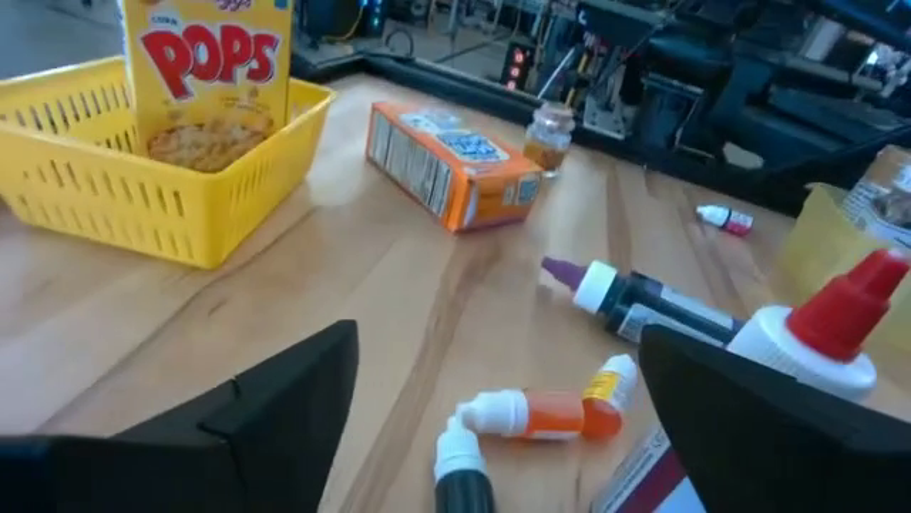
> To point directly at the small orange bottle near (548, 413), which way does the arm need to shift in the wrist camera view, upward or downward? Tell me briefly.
Down, in its own frame.
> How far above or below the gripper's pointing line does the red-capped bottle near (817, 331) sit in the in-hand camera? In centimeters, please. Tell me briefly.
Around 0.5 cm up, I think.
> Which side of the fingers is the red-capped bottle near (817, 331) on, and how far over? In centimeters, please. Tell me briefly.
7.1 cm right or so.
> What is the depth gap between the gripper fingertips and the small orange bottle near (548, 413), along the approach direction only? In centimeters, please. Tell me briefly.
About 4.8 cm, forward only.
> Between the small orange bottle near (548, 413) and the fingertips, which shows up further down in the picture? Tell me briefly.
In the picture, the small orange bottle near (548, 413) appears further down.
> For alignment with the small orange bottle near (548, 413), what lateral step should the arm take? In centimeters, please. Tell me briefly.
Just about 2.4 cm right.
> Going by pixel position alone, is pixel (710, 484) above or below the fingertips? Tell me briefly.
Pixel (710, 484) appears below the fingertips in the 2D image.
